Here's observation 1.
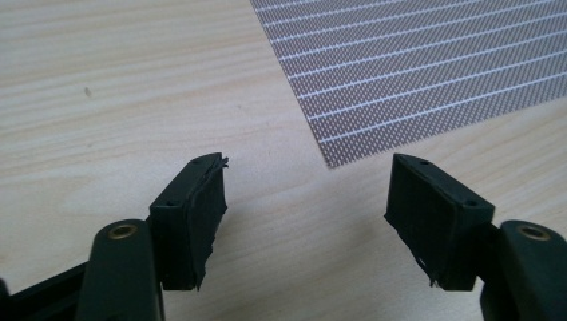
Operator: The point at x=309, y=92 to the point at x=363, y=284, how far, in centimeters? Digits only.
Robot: 8.5
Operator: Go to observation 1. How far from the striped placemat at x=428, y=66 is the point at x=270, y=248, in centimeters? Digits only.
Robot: 12.2
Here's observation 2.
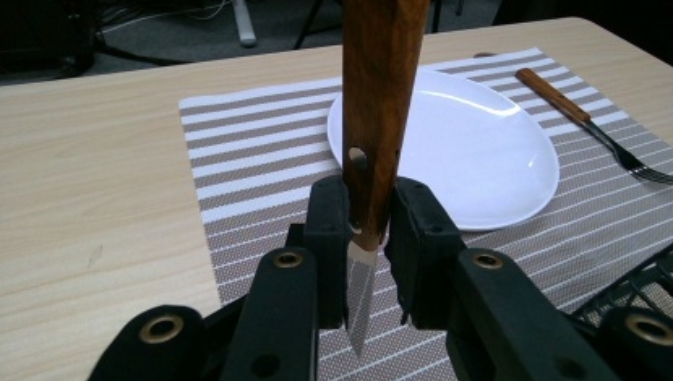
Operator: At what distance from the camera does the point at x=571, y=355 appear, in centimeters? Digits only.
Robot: 4.9
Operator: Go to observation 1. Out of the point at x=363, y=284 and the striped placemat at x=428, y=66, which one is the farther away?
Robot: striped placemat at x=428, y=66
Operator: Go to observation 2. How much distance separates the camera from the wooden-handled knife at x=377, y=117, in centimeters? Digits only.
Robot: 8.1
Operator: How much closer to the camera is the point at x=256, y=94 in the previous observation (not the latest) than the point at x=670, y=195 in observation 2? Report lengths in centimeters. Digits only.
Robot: 17.0
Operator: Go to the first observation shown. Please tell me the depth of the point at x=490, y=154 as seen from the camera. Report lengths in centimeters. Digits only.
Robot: 12.8
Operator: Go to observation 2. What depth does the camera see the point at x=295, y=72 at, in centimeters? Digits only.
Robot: 38.4
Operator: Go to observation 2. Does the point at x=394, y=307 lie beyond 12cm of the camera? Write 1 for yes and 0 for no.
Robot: 1
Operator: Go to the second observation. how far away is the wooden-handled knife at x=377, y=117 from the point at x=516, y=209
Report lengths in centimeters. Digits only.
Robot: 22.5
